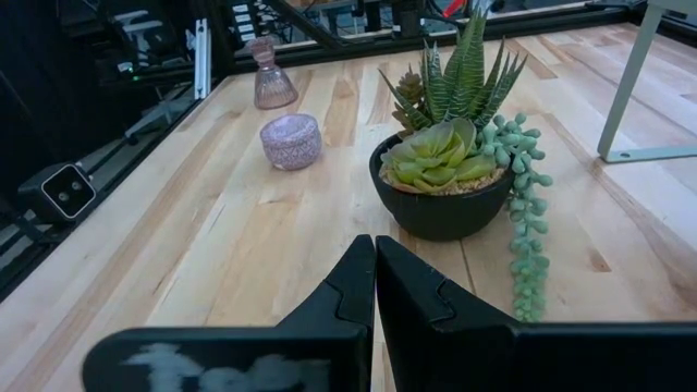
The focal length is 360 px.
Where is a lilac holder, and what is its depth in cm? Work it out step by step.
Location: (291, 139)
Edge pixels: (263, 149), (319, 135)
Span in pixels = √((319 − 263)² + (149 − 135)²) = 58 px
True span ≈ 5.9 cm
Depth = focal length × true span ÷ span in pixels = 360 × 5.9 ÷ 58 = 36.6 cm
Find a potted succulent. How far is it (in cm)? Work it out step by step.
Location: (453, 172)
Edge pixels: (379, 193), (542, 158)
Span in pixels = √((542 − 379)² + (193 − 158)²) = 167 px
True span ≈ 10.6 cm
Depth = focal length × true span ÷ span in pixels = 360 × 10.6 ÷ 167 = 22.9 cm
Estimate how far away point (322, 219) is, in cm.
30.6
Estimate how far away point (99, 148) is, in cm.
242.7
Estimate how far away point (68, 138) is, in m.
2.231
